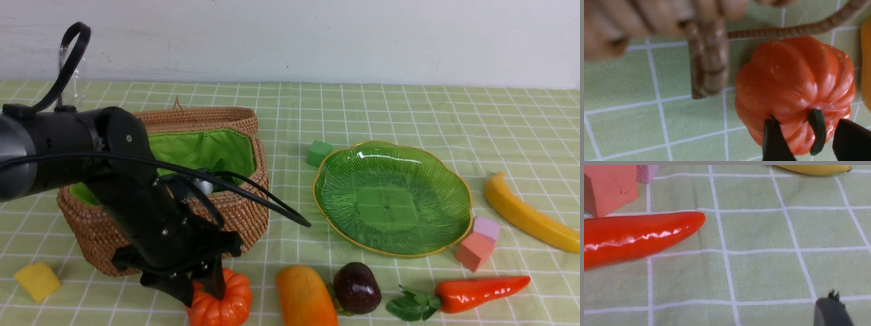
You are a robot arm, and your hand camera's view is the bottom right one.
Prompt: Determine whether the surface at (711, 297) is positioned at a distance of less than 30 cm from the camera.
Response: yes

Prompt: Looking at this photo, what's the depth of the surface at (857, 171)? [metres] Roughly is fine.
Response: roughly 0.35 m

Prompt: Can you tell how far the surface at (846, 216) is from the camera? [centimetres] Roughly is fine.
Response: roughly 31 cm

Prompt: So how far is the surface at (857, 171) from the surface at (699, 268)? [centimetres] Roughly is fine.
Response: roughly 15 cm

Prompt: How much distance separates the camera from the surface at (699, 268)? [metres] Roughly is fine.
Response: roughly 0.27 m

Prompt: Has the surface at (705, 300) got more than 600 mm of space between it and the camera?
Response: no

